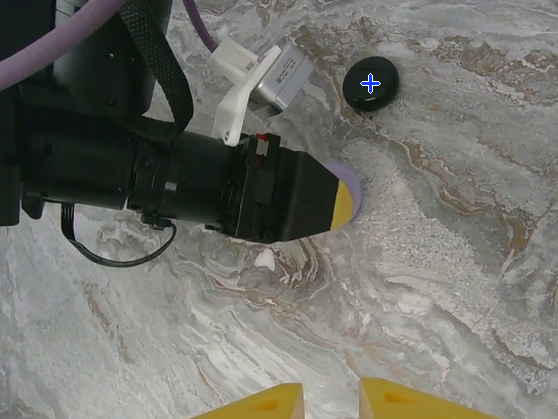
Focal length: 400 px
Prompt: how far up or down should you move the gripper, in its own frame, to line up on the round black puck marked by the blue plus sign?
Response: 53 mm up.

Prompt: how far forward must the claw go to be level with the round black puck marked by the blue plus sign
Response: 293 mm.

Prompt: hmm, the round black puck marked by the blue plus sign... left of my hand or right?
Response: Right.

